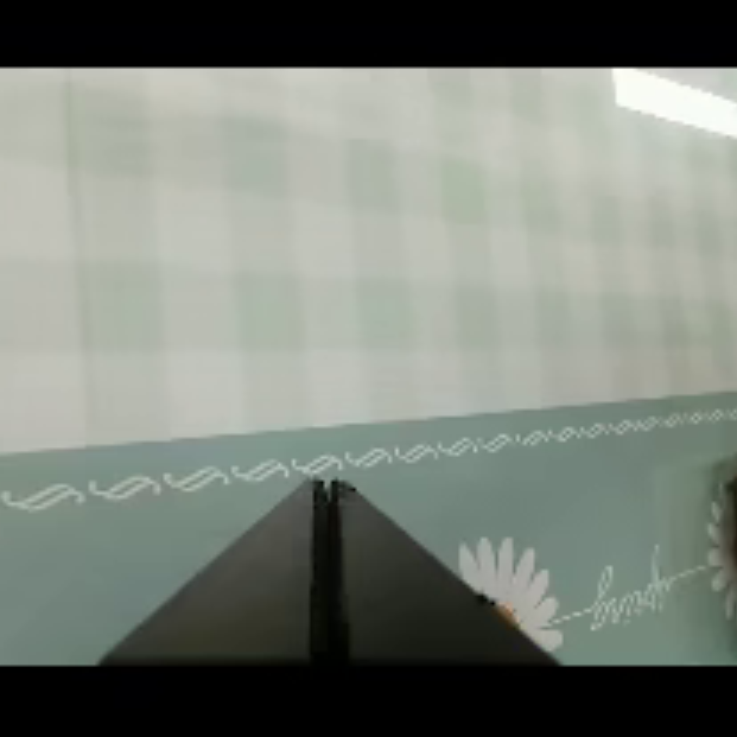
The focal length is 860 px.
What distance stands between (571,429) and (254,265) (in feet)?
0.856

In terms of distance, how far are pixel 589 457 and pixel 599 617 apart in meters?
0.105

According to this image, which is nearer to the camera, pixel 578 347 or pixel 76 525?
pixel 76 525

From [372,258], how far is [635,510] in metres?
0.280

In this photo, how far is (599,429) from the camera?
59.4cm

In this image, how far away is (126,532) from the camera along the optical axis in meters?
0.353

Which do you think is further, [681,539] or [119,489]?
[681,539]

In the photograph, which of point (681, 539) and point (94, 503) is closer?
point (94, 503)

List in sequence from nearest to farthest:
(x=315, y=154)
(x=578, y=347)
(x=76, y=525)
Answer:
(x=76, y=525) → (x=315, y=154) → (x=578, y=347)

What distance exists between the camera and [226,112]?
0.419m

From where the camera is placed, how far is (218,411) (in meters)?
0.393

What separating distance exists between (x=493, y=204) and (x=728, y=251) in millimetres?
316

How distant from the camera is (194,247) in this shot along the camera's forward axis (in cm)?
39.6

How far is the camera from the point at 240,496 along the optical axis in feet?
1.290

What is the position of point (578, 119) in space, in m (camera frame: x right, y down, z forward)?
(0.153, -0.182, 0.630)

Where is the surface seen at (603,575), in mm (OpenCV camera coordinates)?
(156, 137, 571)

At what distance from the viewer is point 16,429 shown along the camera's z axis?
1.081 feet

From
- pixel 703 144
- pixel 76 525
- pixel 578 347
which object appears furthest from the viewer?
pixel 703 144

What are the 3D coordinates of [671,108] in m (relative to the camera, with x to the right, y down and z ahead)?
(0.253, -0.218, 0.726)

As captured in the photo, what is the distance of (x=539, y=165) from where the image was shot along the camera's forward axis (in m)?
0.589

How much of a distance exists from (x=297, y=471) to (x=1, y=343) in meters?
0.151

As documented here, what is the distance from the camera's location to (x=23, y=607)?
32.1 cm

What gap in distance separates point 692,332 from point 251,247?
1.395ft
